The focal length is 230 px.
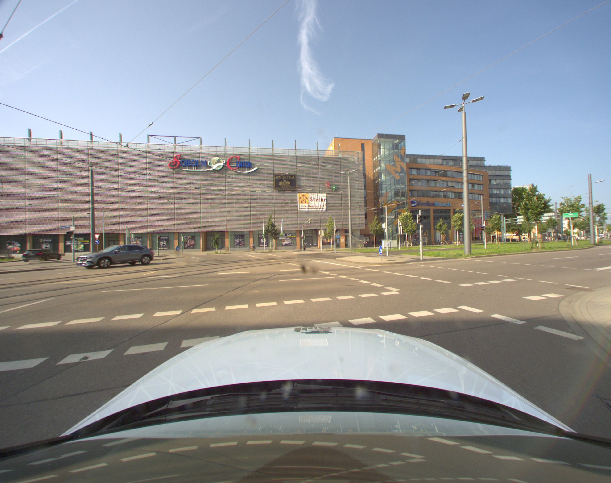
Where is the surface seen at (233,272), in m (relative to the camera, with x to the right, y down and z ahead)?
(-3.69, 1.56, 11.08)

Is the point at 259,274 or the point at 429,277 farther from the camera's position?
the point at 259,274

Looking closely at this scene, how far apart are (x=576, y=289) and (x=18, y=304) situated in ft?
49.9

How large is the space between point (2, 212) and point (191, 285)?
66.3 m

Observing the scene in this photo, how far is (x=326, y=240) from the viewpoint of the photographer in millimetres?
55091

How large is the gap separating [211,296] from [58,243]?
62.7 metres

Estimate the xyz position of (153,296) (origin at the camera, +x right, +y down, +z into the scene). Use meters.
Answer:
(-4.31, 1.53, 6.31)

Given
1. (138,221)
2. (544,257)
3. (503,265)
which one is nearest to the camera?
(503,265)

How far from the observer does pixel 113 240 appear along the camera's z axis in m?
49.6

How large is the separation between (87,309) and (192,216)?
4939 centimetres

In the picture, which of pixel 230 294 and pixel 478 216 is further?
pixel 478 216

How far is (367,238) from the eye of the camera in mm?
67632

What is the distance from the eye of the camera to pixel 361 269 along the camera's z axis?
37.5ft

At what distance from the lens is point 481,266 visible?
1177 centimetres

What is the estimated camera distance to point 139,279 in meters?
9.68

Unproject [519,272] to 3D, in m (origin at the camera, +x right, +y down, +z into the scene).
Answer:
(8.88, 1.34, 9.68)

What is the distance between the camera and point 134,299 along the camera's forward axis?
6065 millimetres

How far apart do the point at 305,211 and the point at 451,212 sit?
4589cm

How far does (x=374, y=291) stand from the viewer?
21.7 ft

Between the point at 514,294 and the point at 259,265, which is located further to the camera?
the point at 259,265

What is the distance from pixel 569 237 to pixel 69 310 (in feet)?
142

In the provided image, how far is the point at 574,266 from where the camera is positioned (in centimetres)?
1104

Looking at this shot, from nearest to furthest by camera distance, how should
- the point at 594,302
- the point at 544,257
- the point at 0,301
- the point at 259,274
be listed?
1. the point at 594,302
2. the point at 0,301
3. the point at 259,274
4. the point at 544,257
